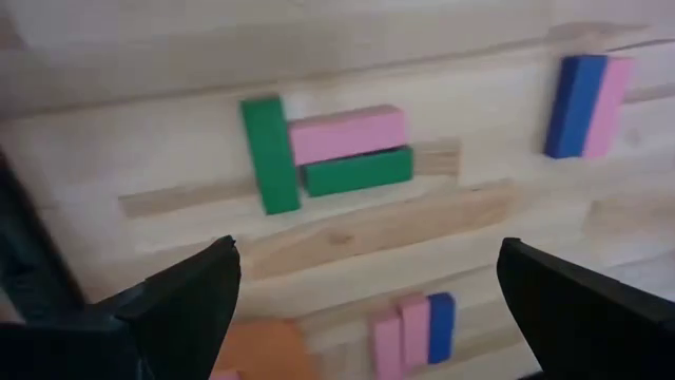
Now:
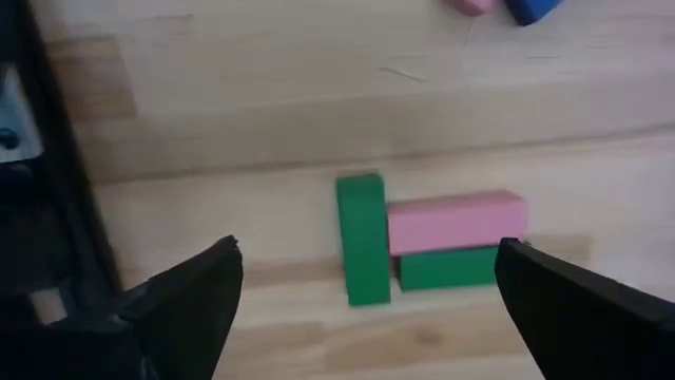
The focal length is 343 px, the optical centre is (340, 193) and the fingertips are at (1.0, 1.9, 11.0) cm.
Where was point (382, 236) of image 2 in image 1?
[287, 153]
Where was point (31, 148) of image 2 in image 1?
out of view
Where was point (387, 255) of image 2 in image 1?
[294, 169]
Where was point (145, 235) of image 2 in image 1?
[57, 171]
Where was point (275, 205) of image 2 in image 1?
[187, 131]
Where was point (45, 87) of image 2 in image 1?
out of view
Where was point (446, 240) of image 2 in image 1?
[342, 149]
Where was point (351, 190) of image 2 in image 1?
[256, 114]
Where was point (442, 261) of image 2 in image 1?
[340, 168]
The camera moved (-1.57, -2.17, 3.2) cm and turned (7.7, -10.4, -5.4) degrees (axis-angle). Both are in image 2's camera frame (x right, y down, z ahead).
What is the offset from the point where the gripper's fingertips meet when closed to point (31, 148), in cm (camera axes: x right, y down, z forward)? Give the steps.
Same point in image 1: out of view, so can't triangulate
Depth ~ 15.2 cm
Right of the camera ~ -13.9 cm
Down from the camera ~ -2.0 cm
From the fingertips = (right, down, depth) - fingertips = (-13.9, -2.0, 15.2) - (1.0, 1.9, 11.0) = (-14.9, -3.9, 4.2) cm
Would the fingertips close on that exact spot? no
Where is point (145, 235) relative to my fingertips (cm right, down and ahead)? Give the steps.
Same point in image 1: (57, 171)
Lens distortion: small
With the camera's turn undone = (57, 171) rotated by (-7.7, 10.4, 5.4) degrees = (150, 196)
Disparity in y = 196 - 235 = -39 px
Pixels from centre = 196 - 193 = 3 px
Depth = (focal length * move down - pixels from centre * move ahead) / disparity = (343 * (-2.17) - 3 * 3.2) / (-39) = (-744.31 - 9.6) / (-39) = -753.91 / (-39) = 19.3 cm
Right of the camera = (x - centre x) * depth / focal length = (145 - 340) * 19.3 / 343 = -11.0 cm
Down from the camera = (y - centre y) * depth / focal length = (235 - 193) * 19.3 / 343 = 2.4 cm
From the fingertips = (right, down, depth) - fingertips = (-11.0, 2.4, 19.3) - (1.0, 1.9, 11.0) = (-12.0, 0.5, 8.3) cm
Would the fingertips close on that exact spot? no
